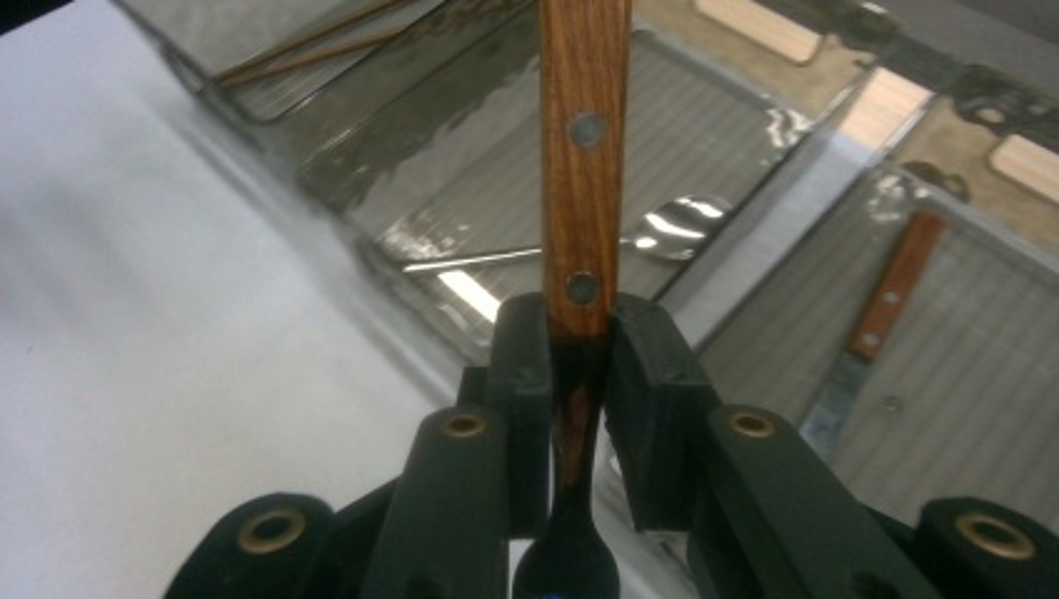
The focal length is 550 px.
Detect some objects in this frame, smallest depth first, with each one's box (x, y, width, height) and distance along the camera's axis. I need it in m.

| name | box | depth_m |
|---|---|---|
| wooden handled knife | [799, 210, 145, 249] | 0.253 |
| clear plastic tray | [702, 165, 357, 364] | 0.258 |
| metal spoon | [400, 195, 332, 80] | 0.302 |
| clear plastic tray | [302, 2, 582, 360] | 0.325 |
| wooden chopstick | [215, 0, 195, 85] | 0.366 |
| wooden chopstick | [220, 27, 185, 60] | 0.375 |

